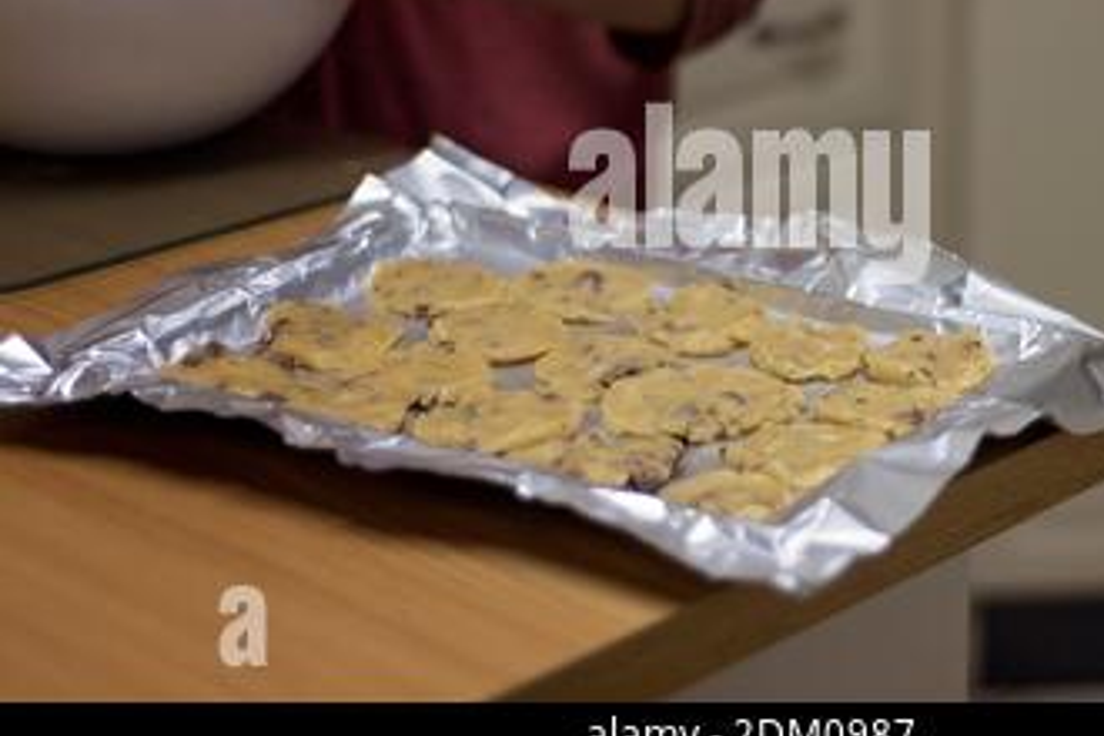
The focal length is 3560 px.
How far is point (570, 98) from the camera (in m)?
1.609
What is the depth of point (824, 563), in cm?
115.0
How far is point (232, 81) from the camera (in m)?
1.457
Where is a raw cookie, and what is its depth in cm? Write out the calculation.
Location: (700, 403)
Edge pixels: (600, 406), (801, 399)
Size in the image = √((801 - 600)² + (406 - 399)²) = 201 px
Physical size ≈ 7.0 cm
Depth = focal length · physical size / size in the image = 3560 · 7.0 / 201 = 124.0 cm
